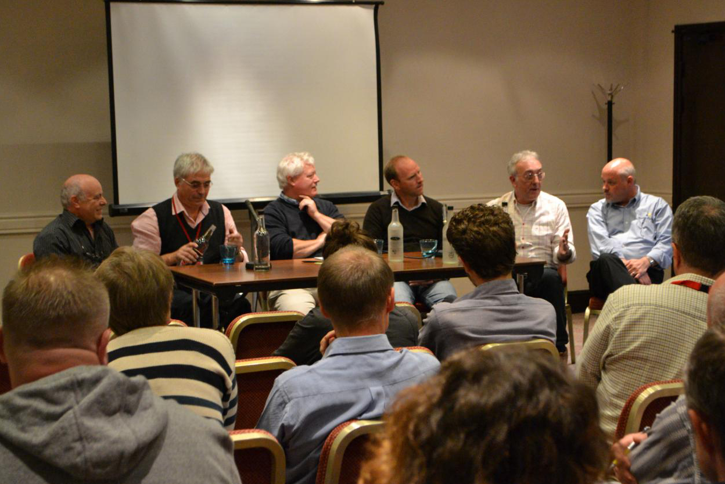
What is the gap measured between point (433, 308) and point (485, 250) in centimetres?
31

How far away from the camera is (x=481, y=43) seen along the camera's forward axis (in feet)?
20.9

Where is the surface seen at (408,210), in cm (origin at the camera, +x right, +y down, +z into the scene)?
(28, -19, 500)

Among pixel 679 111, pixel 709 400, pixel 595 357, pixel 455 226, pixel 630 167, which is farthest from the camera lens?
pixel 679 111

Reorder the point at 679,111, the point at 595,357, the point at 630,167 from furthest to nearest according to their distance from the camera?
the point at 679,111
the point at 630,167
the point at 595,357

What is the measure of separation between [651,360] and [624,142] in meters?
5.00

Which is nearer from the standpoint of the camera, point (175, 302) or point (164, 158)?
point (175, 302)

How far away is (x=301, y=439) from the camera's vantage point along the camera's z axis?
6.04 ft

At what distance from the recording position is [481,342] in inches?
101

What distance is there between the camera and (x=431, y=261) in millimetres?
4301

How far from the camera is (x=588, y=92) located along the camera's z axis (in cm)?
673

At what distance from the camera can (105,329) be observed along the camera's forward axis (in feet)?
4.76

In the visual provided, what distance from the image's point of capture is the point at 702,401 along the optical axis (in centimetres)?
113

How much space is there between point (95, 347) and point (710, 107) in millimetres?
5931

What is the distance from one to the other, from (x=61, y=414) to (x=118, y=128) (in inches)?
174

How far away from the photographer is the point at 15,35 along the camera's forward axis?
17.3ft

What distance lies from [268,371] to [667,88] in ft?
17.2

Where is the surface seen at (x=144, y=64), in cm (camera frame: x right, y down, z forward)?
(-140, -115, 531)

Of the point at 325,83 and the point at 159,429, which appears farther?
the point at 325,83

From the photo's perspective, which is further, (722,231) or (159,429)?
(722,231)

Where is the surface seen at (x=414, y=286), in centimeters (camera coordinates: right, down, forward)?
(30, 25, 468)

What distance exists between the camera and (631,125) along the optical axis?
22.5ft

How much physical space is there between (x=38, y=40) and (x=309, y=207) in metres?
2.13
